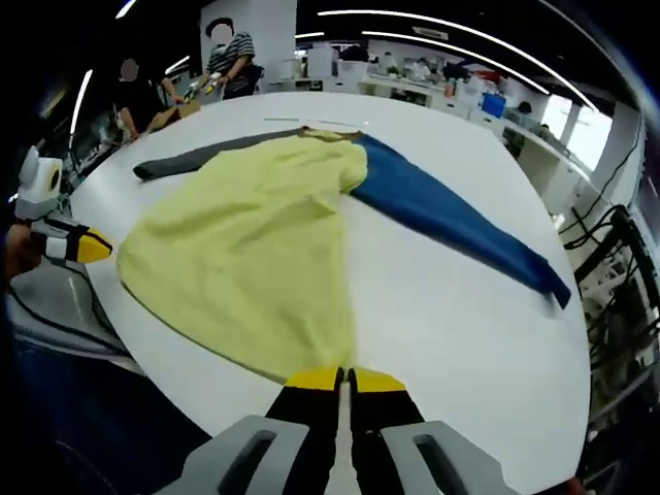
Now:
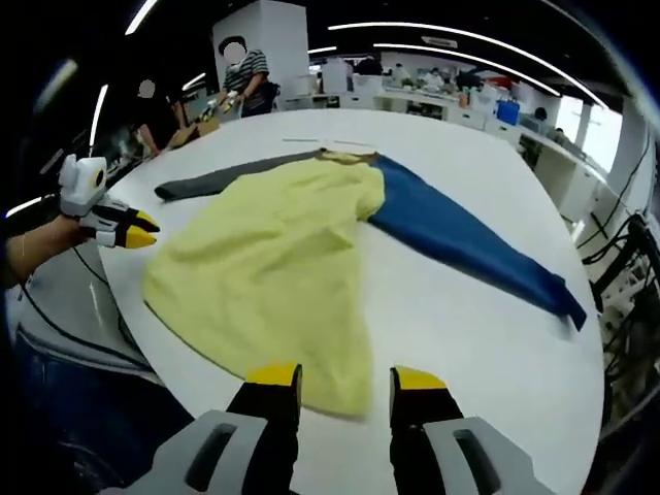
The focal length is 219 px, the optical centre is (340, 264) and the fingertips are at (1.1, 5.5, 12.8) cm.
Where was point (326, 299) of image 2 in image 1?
[308, 268]
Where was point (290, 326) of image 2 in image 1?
[270, 297]
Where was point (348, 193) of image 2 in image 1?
[330, 167]
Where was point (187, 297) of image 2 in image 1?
[163, 272]
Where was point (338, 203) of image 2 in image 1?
[320, 177]
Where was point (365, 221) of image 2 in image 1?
[348, 194]
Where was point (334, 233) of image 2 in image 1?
[317, 203]
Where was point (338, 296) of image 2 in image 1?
[321, 264]
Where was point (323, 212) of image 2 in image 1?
[304, 186]
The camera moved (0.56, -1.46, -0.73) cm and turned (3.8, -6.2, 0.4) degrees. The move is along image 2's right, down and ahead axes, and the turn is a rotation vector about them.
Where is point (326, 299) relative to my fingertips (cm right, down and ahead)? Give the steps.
Same point in image 1: (308, 268)
Lens distortion: small
Without the rotation = (308, 268) rotated by (-3.8, 6.2, -0.4) degrees = (332, 283)
Disparity in y = 283 - 299 = -16 px
Pixels from centre = 283 - 264 = 19 px
Depth = (focal length · move down - pixels from centre · move ahead) / disparity = (219 · (-1.46) - 19 · (-0.73)) / (-16) = (-319.74 - (-13.87)) / (-16) = -305.87 / (-16) = 19.1 cm
Right of the camera = (x - centre x) · depth / focal length = (326 - 340) · 19.1 / 219 = -1.2 cm
Down from the camera = (y - centre y) · depth / focal length = (299 - 264) · 19.1 / 219 = 3.1 cm
Offset = (right, down, depth) - fingertips = (-1.2, 3.1, 19.1) - (1.1, 5.5, 12.8) = (-2.3, -2.4, 6.3) cm
Would the fingertips close on that exact spot? no
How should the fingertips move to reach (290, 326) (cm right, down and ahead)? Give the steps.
Same point in image 1: (270, 297)
Lens distortion: too large to triangulate
Estimated depth ≈ 17.4 cm
Right of the camera ≈ -4.2 cm
Down from the camera ≈ 5.1 cm
Offset = (right, down, depth) - fingertips = (-4.2, 5.1, 17.4) - (1.1, 5.5, 12.8) = (-5.3, -0.4, 4.6) cm
Would the fingertips close on that exact spot? no
